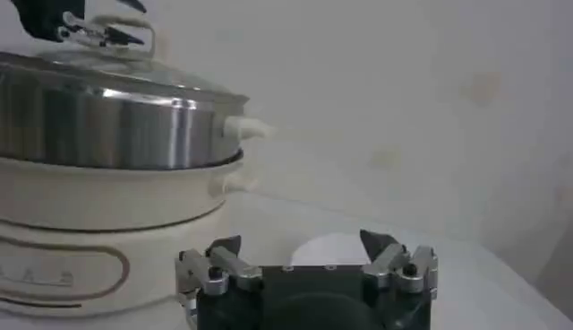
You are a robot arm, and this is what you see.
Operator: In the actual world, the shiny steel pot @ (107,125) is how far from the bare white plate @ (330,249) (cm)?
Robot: 34.5
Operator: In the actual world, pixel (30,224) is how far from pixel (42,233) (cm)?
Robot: 1.1
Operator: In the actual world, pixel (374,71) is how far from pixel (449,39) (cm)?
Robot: 14.9
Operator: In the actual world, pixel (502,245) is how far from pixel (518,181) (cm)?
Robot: 14.3
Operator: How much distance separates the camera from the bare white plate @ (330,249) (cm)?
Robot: 45.7
